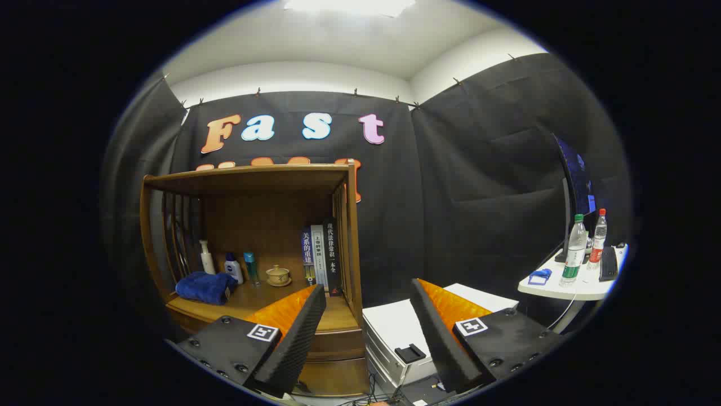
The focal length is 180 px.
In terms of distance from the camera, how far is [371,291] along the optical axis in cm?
111.8

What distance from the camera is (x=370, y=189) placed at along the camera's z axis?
115.7 centimetres

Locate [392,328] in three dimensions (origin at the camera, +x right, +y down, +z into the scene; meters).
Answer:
(0.085, 0.438, 0.477)

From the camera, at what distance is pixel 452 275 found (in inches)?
43.02

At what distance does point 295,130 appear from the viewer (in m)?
1.012

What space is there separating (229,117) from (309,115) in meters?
0.595

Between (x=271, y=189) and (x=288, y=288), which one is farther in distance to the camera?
(x=288, y=288)

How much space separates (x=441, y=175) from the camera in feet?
3.902

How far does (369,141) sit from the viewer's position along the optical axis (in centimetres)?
118.0

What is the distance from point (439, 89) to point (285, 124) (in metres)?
1.424

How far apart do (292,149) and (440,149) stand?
997 millimetres

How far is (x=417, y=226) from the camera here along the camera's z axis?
1.254 m

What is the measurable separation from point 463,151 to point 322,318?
1.247m

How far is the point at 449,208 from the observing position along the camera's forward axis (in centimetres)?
114.6

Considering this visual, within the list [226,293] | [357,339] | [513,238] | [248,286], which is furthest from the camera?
[513,238]

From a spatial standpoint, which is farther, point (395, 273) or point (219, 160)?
point (395, 273)

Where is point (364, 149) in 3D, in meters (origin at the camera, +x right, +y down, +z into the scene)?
(-0.012, -0.459, 1.160)

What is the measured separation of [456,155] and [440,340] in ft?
4.140

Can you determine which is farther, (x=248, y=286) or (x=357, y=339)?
(x=248, y=286)

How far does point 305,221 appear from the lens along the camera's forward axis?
66.6 centimetres

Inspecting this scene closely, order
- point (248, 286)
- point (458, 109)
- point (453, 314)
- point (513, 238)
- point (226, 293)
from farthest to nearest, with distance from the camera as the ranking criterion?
point (458, 109) → point (513, 238) → point (248, 286) → point (226, 293) → point (453, 314)

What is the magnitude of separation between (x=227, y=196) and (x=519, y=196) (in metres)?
1.365

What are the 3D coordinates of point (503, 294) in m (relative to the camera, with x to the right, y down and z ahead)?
(0.828, 0.580, 0.758)
